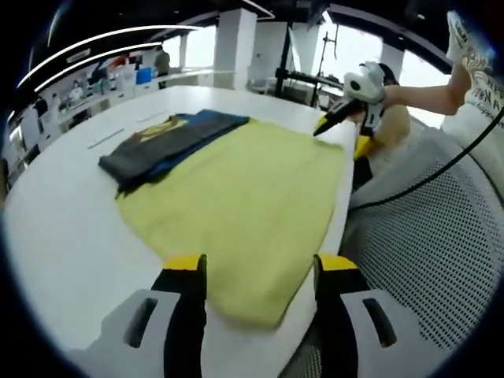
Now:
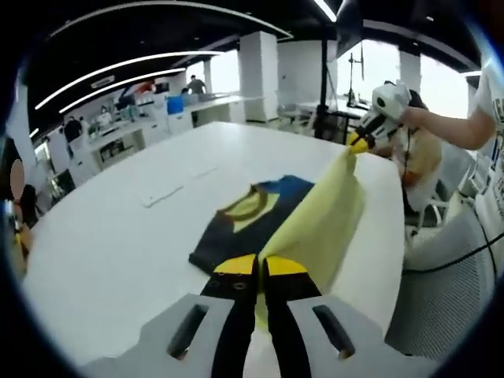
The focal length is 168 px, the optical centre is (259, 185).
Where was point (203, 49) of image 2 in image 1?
[182, 23]
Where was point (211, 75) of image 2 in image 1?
[186, 50]
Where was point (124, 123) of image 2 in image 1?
[94, 96]
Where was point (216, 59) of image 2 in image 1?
[194, 34]
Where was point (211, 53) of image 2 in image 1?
[189, 28]
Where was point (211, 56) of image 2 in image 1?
[189, 30]
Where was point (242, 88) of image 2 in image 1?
[215, 63]
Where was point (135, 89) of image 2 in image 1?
[109, 63]
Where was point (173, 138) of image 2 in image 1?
[133, 100]
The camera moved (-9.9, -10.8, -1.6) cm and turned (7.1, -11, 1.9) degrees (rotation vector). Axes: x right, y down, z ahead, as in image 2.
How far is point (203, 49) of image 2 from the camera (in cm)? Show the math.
Match in image 1: (182, 23)
Lens distortion: too large to triangulate
Depth ≈ 400.5 cm
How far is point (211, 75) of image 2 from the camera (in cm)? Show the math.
Match in image 1: (186, 50)
Lens distortion: too large to triangulate
Depth ≈ 487.4 cm
